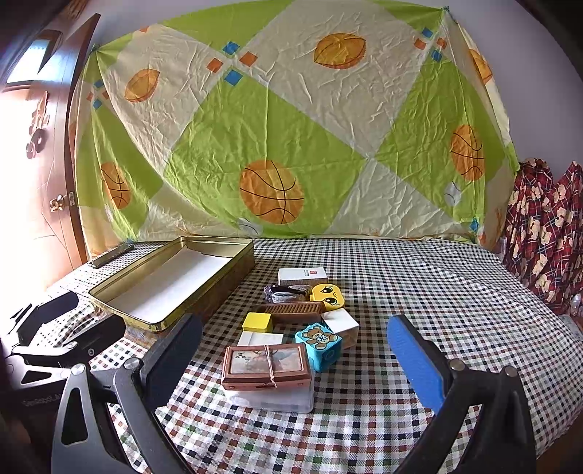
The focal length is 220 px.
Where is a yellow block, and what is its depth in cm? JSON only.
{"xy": [257, 322], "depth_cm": 24.8}
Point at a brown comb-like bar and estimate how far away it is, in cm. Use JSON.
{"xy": [291, 310], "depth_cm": 26.3}
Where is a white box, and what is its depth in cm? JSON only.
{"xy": [302, 275], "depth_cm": 35.2}
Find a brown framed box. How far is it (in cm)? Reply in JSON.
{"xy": [266, 364], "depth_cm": 16.7}
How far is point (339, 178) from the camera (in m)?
0.497
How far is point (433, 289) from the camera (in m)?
0.330
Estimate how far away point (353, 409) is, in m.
0.157
